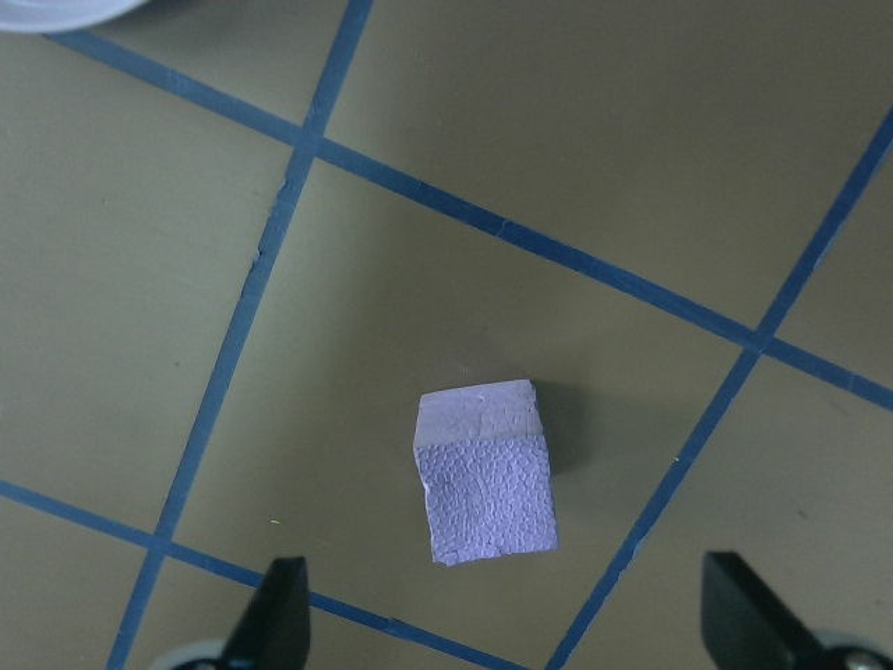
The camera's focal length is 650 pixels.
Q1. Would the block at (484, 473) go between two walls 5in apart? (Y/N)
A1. Y.

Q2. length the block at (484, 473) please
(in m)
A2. 0.082m, roughly.

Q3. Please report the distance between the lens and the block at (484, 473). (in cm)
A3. That's 27.2cm.

